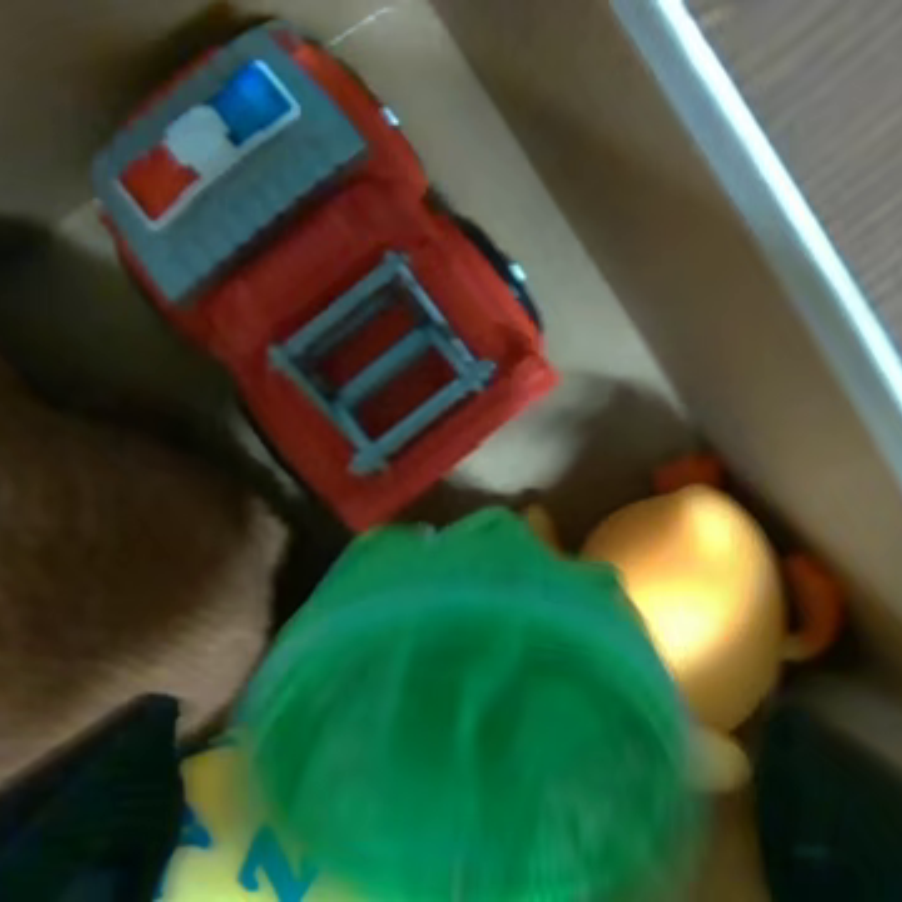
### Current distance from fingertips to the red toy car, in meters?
approx. 0.079 meters

